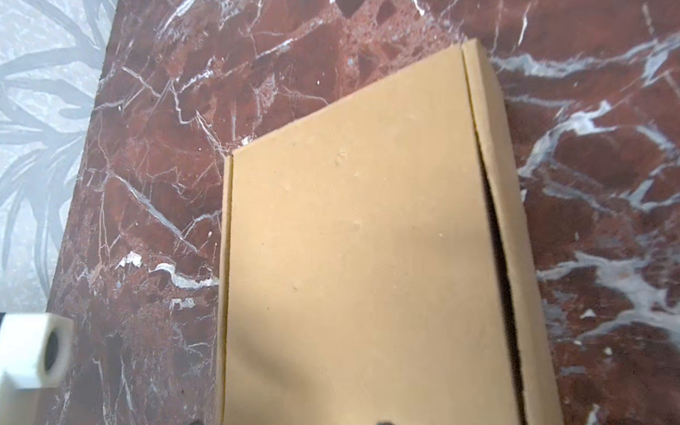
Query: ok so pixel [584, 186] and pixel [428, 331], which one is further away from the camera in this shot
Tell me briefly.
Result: It would be pixel [584, 186].
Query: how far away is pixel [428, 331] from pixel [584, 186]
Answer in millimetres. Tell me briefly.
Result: roughly 93 mm
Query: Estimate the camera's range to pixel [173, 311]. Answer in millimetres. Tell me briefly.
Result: Pixel [173, 311] sits about 327 mm away.
